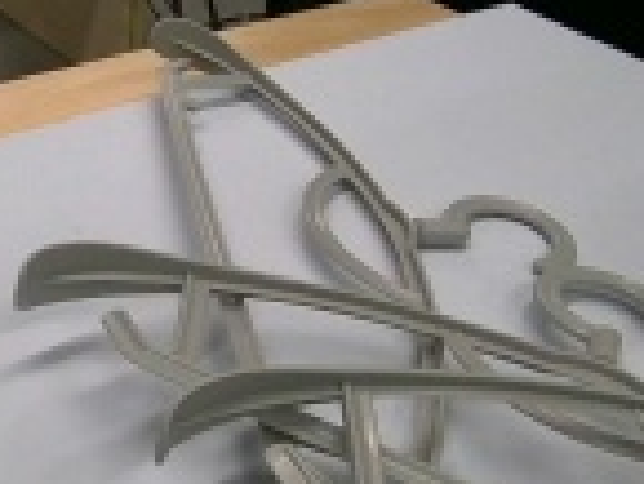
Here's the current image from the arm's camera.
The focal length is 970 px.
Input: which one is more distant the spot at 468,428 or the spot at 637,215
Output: That's the spot at 637,215.
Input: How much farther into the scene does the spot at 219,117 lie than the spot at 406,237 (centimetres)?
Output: 8.8 cm more distance.
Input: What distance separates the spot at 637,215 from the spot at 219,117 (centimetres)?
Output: Best guess: 22.5 cm.
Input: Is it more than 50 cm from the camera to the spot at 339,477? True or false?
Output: False
